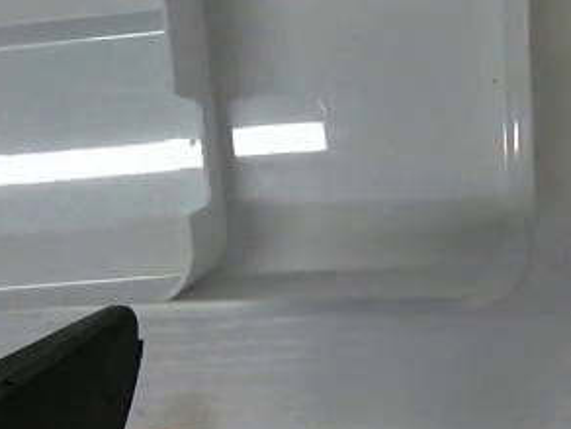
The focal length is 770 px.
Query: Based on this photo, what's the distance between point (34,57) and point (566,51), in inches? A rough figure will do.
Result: About 7 in
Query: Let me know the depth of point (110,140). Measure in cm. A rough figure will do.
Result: About 25 cm
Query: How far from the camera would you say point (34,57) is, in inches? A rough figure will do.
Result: About 10 in
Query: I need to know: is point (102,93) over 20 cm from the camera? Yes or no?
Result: Yes
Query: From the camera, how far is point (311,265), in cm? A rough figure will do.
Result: About 25 cm
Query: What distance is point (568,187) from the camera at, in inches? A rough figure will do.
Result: About 9 in
